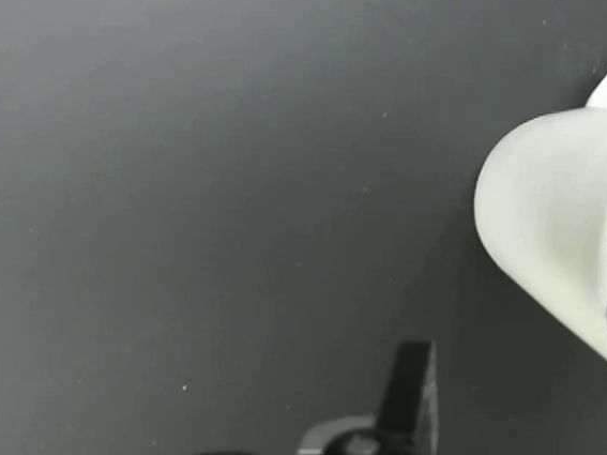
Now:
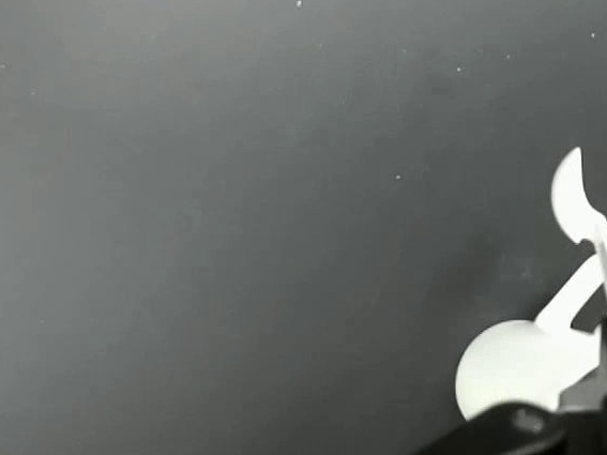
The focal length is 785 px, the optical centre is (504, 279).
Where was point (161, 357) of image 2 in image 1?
[89, 205]
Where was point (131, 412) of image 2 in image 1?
[57, 286]
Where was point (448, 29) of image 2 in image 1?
out of view
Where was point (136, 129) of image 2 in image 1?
out of view
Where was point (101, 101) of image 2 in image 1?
out of view
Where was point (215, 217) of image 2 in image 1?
out of view
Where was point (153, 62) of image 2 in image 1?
out of view
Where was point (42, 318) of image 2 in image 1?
out of view
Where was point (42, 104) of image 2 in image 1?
out of view
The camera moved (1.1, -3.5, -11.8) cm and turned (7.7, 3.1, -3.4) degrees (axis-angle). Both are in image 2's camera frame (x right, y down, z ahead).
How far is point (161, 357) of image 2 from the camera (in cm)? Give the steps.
In image 1: (89, 205)
Lens distortion: small
Without the rotation = (89, 205) rotated by (-7.7, -3.1, 3.4) degrees = (38, 284)
Disparity in x = 38 − 161 = -123 px
Pixels from centre = 38 − 504 = -466 px
Depth = (focal length × move right − pixels from centre × move ahead) ÷ disparity = (785 × 1.1 − (-466) × (-11.8)) ÷ (-123) = (863.5 − 5498.8) ÷ (-123) = -4635.3 ÷ (-123) = 37.7 cm
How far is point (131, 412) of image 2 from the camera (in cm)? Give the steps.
In image 1: (57, 286)
Lens distortion: small
Without the rotation = (57, 286) rotated by (-7.7, -3.1, 3.4) degrees = (-8, 365)
Disparity in x = -8 − 131 = -139 px
Pixels from centre = -8 − 504 = -512 px
Depth = (focal length × move right − pixels from centre × move ahead) ÷ disparity = (785 × 1.1 − (-512) × (-11.8)) ÷ (-139) = (863.5 − 6041.6) ÷ (-139) = -5178.1 ÷ (-139) = 37.3 cm
